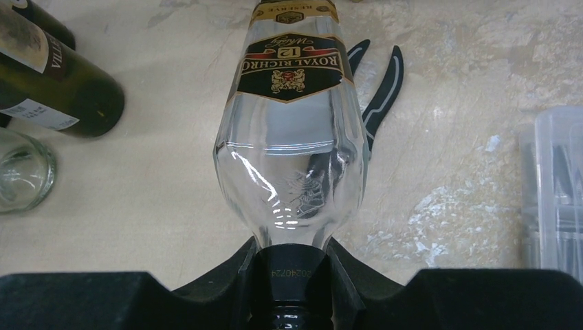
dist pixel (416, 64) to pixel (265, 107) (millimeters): 191
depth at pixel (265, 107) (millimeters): 131
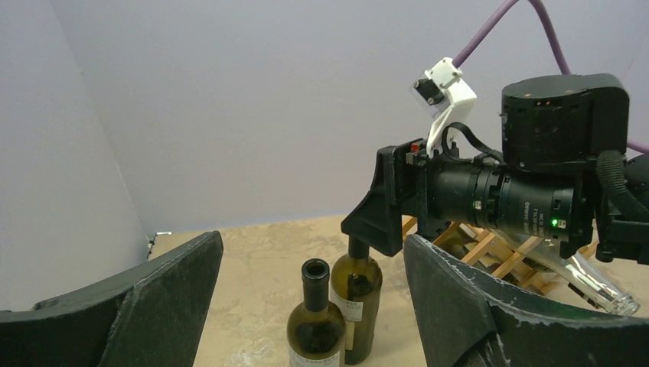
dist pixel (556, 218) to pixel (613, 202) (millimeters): 34
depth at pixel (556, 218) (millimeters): 230
